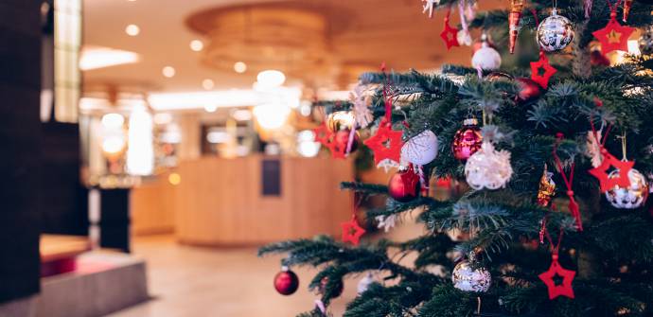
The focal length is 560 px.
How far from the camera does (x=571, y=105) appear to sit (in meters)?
1.14

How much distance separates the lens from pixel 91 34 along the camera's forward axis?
718 centimetres

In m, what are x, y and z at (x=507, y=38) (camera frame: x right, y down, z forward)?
(0.60, -0.40, 1.84)

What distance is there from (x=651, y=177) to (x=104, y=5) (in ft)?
19.3

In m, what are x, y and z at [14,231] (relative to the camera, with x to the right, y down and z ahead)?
(-1.40, 0.33, 2.50)

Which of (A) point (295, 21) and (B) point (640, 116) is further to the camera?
(A) point (295, 21)

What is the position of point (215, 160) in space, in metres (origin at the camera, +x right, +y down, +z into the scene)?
(-1.51, 0.03, 7.56)

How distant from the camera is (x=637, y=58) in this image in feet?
4.76

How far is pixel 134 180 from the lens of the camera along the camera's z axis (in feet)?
39.4

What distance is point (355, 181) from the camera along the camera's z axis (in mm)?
1622

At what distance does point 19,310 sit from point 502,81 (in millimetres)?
2393

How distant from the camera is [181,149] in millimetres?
15641

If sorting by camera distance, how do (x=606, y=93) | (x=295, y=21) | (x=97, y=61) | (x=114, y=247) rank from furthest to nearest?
(x=97, y=61) → (x=295, y=21) → (x=114, y=247) → (x=606, y=93)

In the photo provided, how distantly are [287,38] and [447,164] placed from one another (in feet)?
18.6

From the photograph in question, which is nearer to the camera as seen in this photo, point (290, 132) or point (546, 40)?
point (546, 40)

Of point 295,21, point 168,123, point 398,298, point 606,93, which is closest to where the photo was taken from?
point 606,93

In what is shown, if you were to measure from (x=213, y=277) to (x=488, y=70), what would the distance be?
4.09 m

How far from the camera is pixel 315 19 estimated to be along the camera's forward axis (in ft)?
22.1

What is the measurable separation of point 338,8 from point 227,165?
8.46ft

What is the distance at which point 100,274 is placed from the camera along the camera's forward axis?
12.0 ft

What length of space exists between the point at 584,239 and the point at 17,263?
235 centimetres

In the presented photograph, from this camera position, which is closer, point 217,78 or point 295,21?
point 295,21

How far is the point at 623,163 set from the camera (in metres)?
1.10
